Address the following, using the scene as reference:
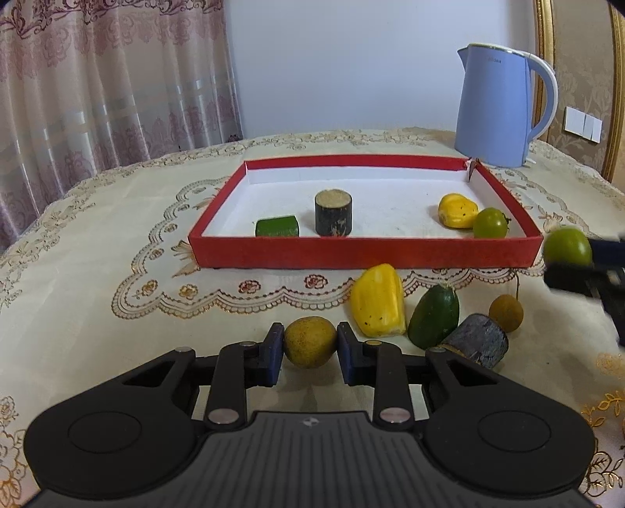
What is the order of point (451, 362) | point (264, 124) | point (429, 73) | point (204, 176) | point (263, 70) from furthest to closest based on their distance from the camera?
point (264, 124)
point (263, 70)
point (429, 73)
point (204, 176)
point (451, 362)

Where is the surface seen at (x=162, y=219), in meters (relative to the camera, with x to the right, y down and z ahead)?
(-0.189, -0.053, 0.339)

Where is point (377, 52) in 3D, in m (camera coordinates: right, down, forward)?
(0.261, -0.798, 0.899)

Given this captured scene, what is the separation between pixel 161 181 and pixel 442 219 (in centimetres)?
44.2

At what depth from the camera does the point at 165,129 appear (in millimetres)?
892

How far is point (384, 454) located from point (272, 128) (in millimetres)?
1360

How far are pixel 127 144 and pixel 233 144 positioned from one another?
52.8 centimetres

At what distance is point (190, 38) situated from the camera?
850mm

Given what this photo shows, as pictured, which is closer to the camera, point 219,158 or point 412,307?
point 412,307

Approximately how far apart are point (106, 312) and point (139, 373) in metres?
0.186

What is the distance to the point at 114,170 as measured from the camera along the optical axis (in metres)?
0.579

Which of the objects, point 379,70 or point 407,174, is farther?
point 379,70

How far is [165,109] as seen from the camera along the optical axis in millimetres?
872

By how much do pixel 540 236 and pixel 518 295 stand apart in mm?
62

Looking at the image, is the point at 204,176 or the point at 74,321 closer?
the point at 74,321

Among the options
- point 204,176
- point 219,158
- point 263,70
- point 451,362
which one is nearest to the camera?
point 451,362

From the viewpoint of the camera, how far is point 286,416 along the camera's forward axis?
0.061 m

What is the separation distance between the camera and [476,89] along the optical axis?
1.311 ft

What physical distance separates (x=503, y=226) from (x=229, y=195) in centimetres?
29.3

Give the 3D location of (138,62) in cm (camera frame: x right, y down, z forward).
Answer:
(-56.9, -65.7, 67.9)

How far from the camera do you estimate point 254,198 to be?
13.78 inches

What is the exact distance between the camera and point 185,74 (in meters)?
0.930

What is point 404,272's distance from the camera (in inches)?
9.06
